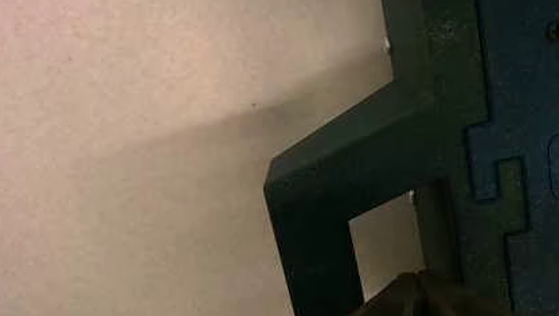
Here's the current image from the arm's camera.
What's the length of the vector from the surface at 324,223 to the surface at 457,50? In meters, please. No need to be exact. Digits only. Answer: 0.04
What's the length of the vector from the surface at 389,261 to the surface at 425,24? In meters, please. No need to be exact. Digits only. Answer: 0.11
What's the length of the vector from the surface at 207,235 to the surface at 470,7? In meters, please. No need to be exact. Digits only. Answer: 0.13
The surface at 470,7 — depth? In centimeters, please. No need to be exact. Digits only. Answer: 10
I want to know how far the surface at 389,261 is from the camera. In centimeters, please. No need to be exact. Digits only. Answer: 19
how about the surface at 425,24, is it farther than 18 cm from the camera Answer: No.
